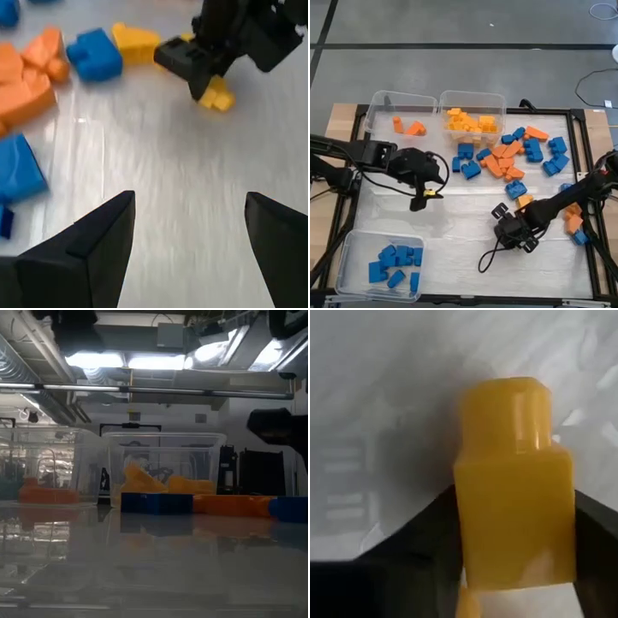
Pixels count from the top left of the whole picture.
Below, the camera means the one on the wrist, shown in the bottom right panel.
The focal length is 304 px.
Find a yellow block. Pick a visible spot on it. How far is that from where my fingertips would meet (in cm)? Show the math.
Where the fingertips would meet: at (508, 501), depth ≈ 10.9 cm
Yellow block: at (515, 506), depth ≈ 8.1 cm
Forward = object depth - fingertip depth = 8.1 - 10.9 = -2.8 cm
Right of the fingertips ≈ -0.1 cm
Down from the fingertips ≈ -0.3 cm
Distance = √(forward² + right² + down²) = √((-2.8)² + (-0.1)² + (-0.3)²) = 2.8 cm
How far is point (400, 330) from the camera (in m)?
0.097
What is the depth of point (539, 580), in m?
0.084
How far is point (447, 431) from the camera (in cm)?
10.4
